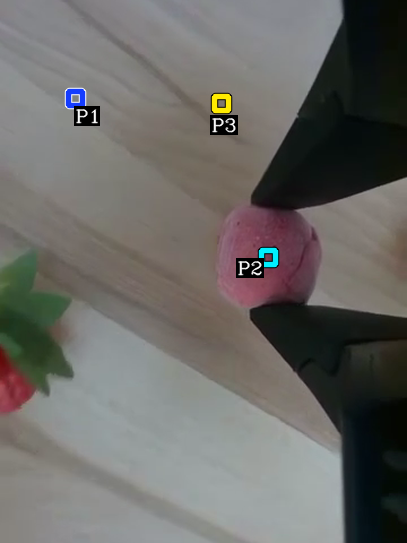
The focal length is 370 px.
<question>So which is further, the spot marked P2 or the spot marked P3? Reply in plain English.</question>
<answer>Of the two, the spot marked P2 and the spot marked P3, the farther is the spot marked P3.</answer>
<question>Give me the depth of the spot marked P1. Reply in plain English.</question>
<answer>From the lens, the spot marked P1 is about 10.9 centimeters away.</answer>
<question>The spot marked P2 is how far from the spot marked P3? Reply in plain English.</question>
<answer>As the crow flies, the spot marked P3 to the spot marked P2 is 5.5 centimeters.</answer>
